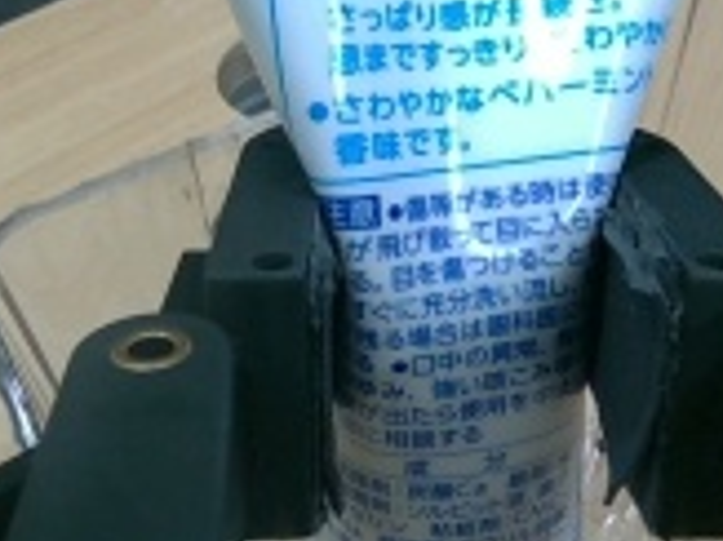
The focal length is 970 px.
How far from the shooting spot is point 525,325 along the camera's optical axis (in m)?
0.094

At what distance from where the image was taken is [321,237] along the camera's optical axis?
89 millimetres

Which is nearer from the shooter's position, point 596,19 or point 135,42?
point 596,19

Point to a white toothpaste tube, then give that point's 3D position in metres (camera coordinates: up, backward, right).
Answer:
(463, 15), at (0.023, -0.084, 0.009)

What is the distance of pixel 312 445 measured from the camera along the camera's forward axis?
8.4cm

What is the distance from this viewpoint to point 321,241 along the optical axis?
89mm

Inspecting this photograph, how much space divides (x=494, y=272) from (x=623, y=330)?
0.013m

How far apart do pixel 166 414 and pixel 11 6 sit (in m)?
1.380

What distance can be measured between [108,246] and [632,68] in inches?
2.29

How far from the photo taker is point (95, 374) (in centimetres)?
7.2

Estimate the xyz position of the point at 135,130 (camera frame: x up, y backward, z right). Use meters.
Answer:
(0.041, -0.278, -0.065)

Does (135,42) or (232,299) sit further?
(135,42)

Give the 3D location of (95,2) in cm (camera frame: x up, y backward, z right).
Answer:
(9.0, -31.8, -8.9)

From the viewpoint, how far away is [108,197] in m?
0.102

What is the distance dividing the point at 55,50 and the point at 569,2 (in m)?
0.250

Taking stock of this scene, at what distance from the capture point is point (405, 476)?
3.87 inches

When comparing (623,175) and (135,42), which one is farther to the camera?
(135,42)

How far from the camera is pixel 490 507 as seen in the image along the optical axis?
100 mm
